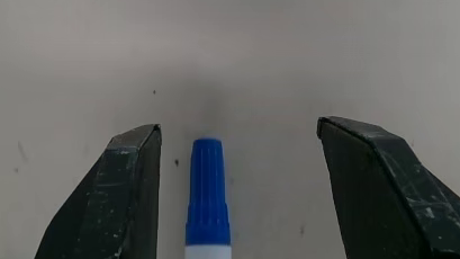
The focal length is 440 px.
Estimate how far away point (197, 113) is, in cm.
16.3
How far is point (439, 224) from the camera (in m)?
0.063
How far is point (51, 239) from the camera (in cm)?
6.4
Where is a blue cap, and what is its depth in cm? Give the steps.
Position in the image: (206, 226)
Edge pixels: (208, 139), (208, 243)
Span in the image = 243 - 139 = 104 px
Real span ≈ 3.4 cm
Depth = focal length × real span / span in the image = 440 × 3.4 / 104 = 14.4 cm
